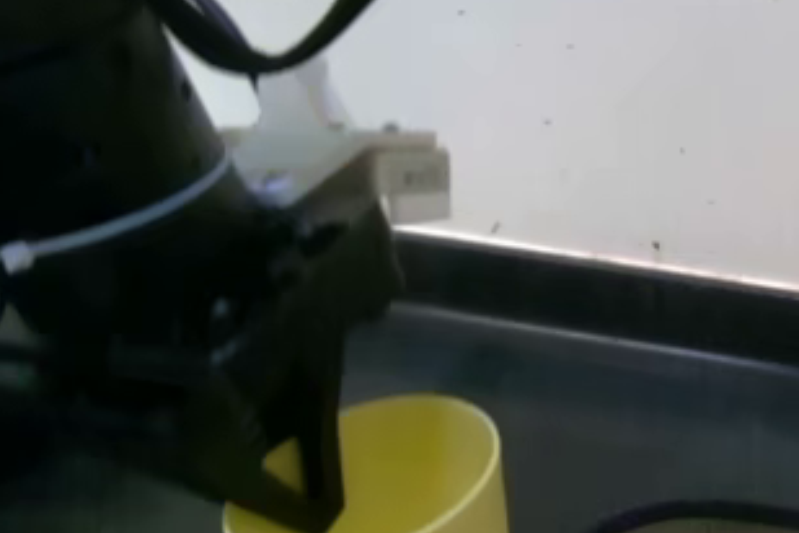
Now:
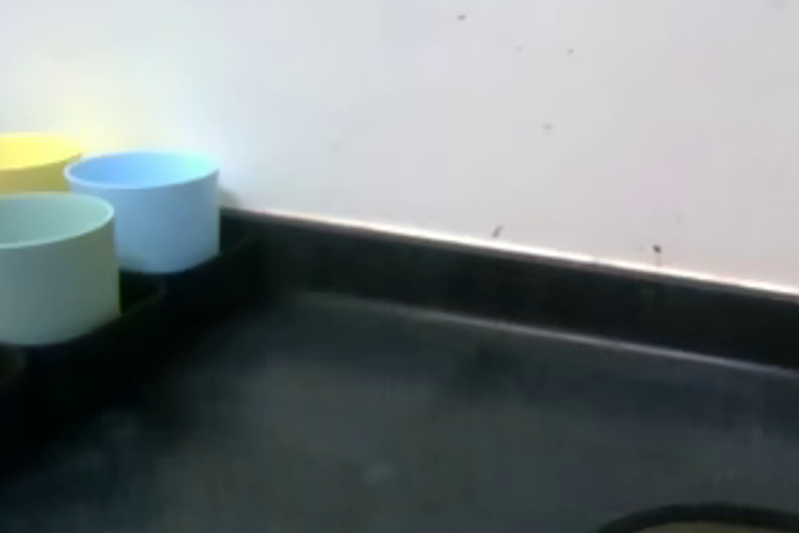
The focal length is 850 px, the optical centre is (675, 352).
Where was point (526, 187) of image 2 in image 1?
[525, 183]
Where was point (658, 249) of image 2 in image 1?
[657, 245]
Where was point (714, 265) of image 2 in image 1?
[715, 261]
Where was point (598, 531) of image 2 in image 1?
[598, 528]
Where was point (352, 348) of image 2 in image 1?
[351, 344]
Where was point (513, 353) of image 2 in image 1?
[512, 349]
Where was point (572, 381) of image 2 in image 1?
[572, 378]
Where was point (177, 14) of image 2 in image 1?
hidden
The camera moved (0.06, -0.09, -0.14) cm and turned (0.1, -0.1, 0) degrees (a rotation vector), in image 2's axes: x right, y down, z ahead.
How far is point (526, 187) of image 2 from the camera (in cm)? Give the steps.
Match in image 1: (525, 183)
Lens distortion: small
With the camera's turn undone = (525, 183) rotated by (-0.1, 0.1, 0) degrees = (527, 185)
Disparity in y = 185 - 187 = -2 px, too small to triangulate
Depth: about 50.9 cm
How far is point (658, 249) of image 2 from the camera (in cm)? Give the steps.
Match in image 1: (657, 245)
Lens distortion: small
With the camera's turn undone = (657, 245) rotated by (-0.1, 0.1, 0) degrees = (658, 247)
Disparity in y = 247 - 249 = -2 px, too small to triangulate
Depth: about 51.4 cm
